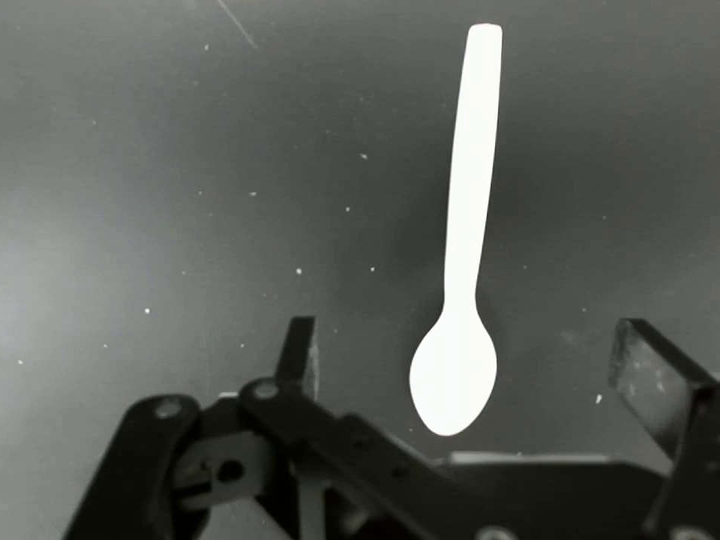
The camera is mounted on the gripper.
Out of pixel (140, 370) and pixel (629, 113), the one further from the camera is pixel (140, 370).
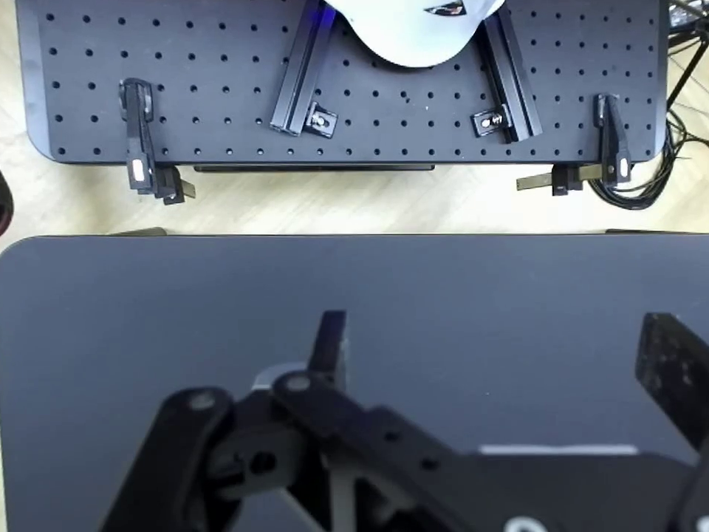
Out of the perforated bench at (377, 111) and pixel (481, 243), the one further from the camera is the perforated bench at (377, 111).
